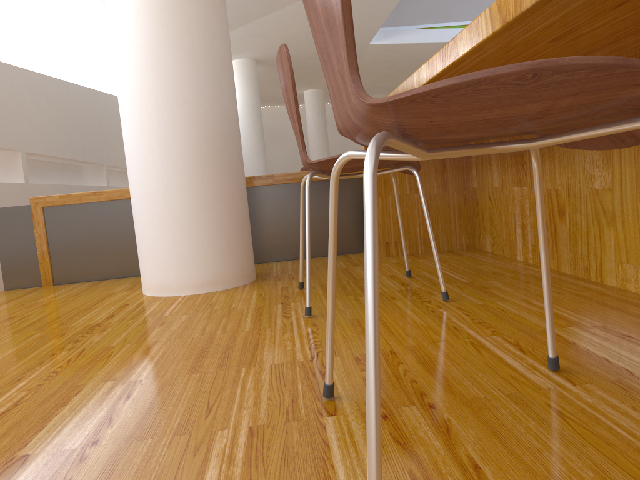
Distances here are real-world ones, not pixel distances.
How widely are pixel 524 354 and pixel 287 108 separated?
916 mm

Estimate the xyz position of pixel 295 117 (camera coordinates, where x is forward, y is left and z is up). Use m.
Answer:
(1.45, 0.06, 0.32)

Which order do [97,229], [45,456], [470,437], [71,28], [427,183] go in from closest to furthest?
[470,437], [45,456], [427,183], [97,229], [71,28]

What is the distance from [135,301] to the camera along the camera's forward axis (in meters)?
1.90

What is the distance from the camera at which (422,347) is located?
3.52 ft

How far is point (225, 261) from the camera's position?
1.97 metres

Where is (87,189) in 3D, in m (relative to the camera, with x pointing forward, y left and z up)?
(5.95, 2.50, 0.55)

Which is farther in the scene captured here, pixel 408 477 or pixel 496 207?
pixel 496 207

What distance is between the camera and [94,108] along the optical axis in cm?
649

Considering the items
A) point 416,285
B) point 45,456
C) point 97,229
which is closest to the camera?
point 45,456

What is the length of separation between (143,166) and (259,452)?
4.67 feet

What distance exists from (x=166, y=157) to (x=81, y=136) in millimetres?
4613

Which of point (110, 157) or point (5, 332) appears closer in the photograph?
point (5, 332)

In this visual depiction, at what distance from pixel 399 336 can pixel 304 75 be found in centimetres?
977

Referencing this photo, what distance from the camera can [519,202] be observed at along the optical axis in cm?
194

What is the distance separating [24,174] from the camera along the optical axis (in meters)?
4.50

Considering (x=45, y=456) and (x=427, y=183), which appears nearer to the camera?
(x=45, y=456)

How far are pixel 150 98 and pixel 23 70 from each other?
3.53 meters

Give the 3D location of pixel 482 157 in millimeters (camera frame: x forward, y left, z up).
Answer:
(2232, -656, 331)

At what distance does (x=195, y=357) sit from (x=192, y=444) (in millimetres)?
424

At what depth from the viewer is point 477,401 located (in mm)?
793

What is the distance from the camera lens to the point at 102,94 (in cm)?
687

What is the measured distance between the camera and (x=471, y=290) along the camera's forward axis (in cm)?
155
